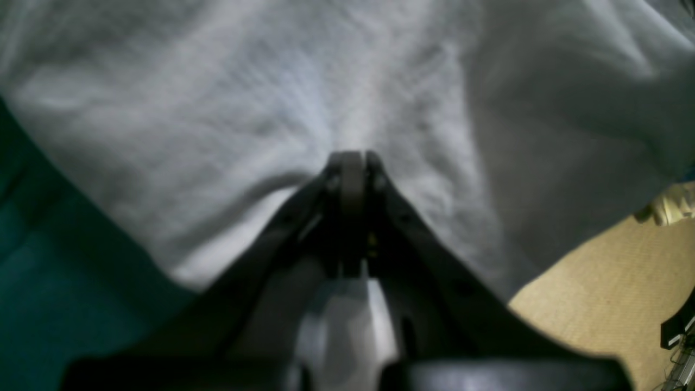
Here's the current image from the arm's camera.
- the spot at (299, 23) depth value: 11.5 cm
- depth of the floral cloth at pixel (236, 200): no floral cloth in view
